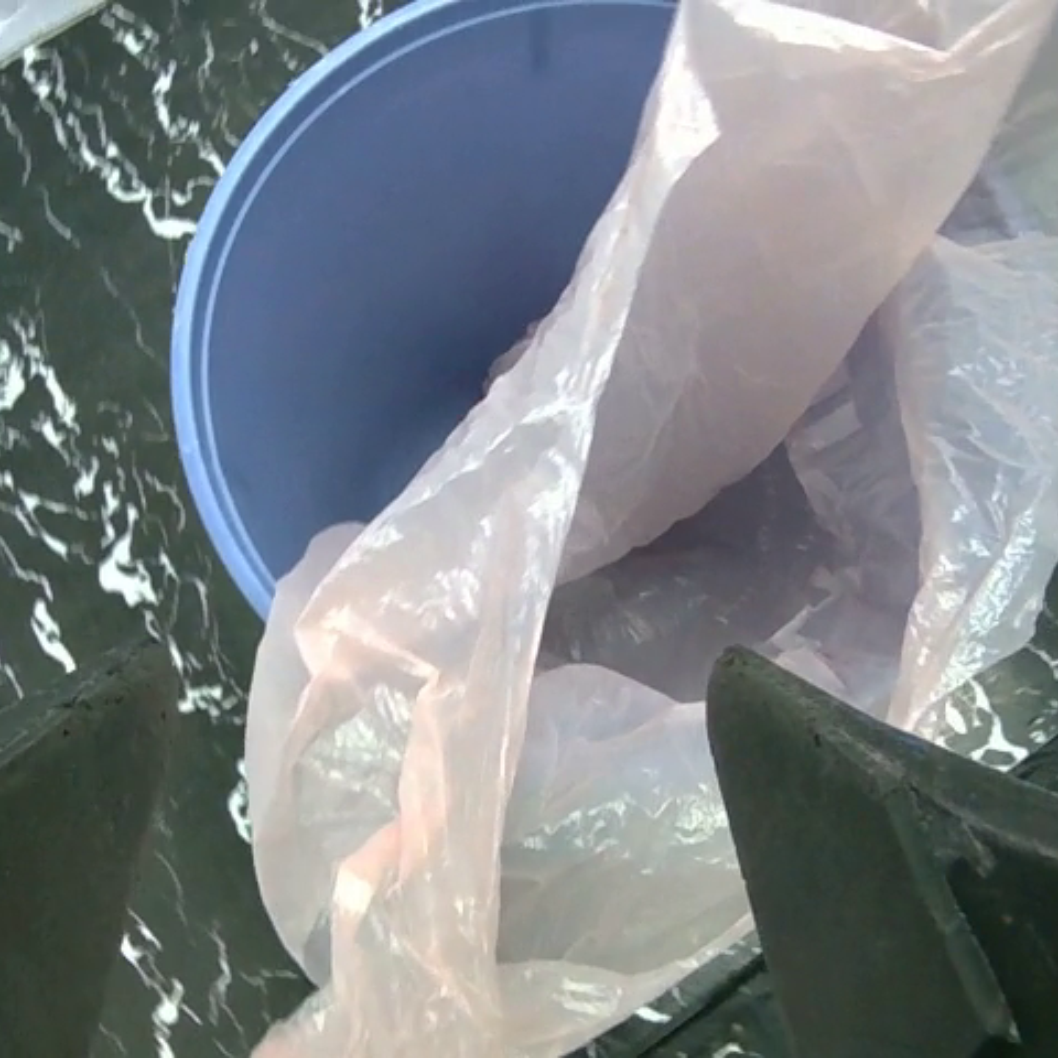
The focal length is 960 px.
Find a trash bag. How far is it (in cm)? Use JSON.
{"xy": [849, 296], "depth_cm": 25.7}
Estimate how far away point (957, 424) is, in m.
0.213
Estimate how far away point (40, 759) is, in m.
0.100
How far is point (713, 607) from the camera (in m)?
0.463
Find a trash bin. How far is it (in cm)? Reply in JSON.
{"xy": [419, 177], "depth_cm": 34.0}
